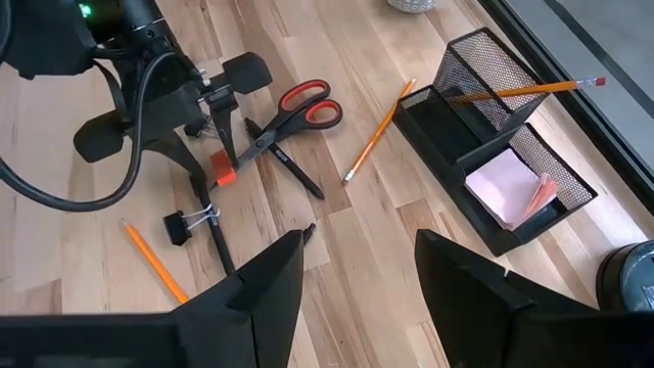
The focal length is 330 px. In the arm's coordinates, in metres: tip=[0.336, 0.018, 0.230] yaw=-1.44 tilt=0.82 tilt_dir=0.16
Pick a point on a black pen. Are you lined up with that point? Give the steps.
Black pen: pixel (255, 132)
Where the gripper would land if lowered vertically: (351, 313)
Offset right in the image ≈ -0.110 m
Offset up in the image ≈ 0.202 m
Image right, in the arm's axes = (cos(yaw), sin(yaw)) = (cos(-1.44), sin(-1.44)) = (0.130, -0.991)
Image up, in the arm's axes = (-sin(yaw), cos(yaw)) = (0.991, 0.130)
Move = offset right × image right + offset up × image up = -0.110 × (0.130, -0.991) + 0.202 × (0.991, 0.130) = (0.186, 0.135) m
Goal = tip + move = (0.336, 0.018) + (0.186, 0.135) = (0.522, 0.153) m
Distance to move = √(0.186² + 0.135²) = 0.230 m
Lined up (within 0.02 m)? 0.230 ≥ 0.02, so no
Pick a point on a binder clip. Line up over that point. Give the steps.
Binder clip: pixel (176, 221)
Where the gripper would land if lowered vertically: (351, 313)
Offset right in the image ≈ -0.180 m
Offset up in the image ≈ 0.086 m
Image right, in the arm's axes = (cos(yaw), sin(yaw)) = (cos(-1.44), sin(-1.44)) = (0.130, -0.991)
Image up, in the arm's axes = (-sin(yaw), cos(yaw)) = (0.991, 0.130)
Move = offset right × image right + offset up × image up = -0.180 × (0.130, -0.991) + 0.086 × (0.991, 0.130) = (0.062, 0.190) m
Goal = tip + move = (0.336, 0.018) + (0.062, 0.190) = (0.398, 0.208) m
Distance to move = √(0.062² + 0.190²) = 0.200 m
Lined up to begin with (within 0.02 m)? 0.200 ≥ 0.02, so no
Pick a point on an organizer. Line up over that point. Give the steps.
Organizer: pixel (457, 133)
Where the gripper would land if lowered vertically: (351, 313)
Offset right in the image ≈ 0.127 m
Offset up in the image ≈ 0.194 m
Image right, in the arm's axes = (cos(yaw), sin(yaw)) = (cos(-1.44), sin(-1.44)) = (0.130, -0.991)
Image up, in the arm's axes = (-sin(yaw), cos(yaw)) = (0.991, 0.130)
Move = offset right × image right + offset up × image up = 0.127 × (0.130, -0.991) + 0.194 × (0.991, 0.130) = (0.209, -0.101) m
Goal = tip + move = (0.336, 0.018) + (0.209, -0.101) = (0.545, -0.083) m
Distance to move = √(0.209² + (-0.101)²) = 0.232 m
Lined up to begin with (within 0.02 m)? 0.232 ≥ 0.02, so no
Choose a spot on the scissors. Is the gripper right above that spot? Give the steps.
Scissors: pixel (296, 119)
Where the gripper would land if lowered vertically: (351, 313)
Offset right in the image ≈ -0.061 m
Offset up in the image ≈ 0.218 m
Image right, in the arm's axes = (cos(yaw), sin(yaw)) = (cos(-1.44), sin(-1.44)) = (0.130, -0.991)
Image up, in the arm's axes = (-sin(yaw), cos(yaw)) = (0.991, 0.130)
Move = offset right × image right + offset up × image up = -0.061 × (0.130, -0.991) + 0.218 × (0.991, 0.130) = (0.208, 0.089) m
Goal = tip + move = (0.336, 0.018) + (0.208, 0.089) = (0.544, 0.107) m
Distance to move = √(0.208² + 0.089²) = 0.226 m
Lined up (within 0.02 m)? 0.226 ≥ 0.02, so no
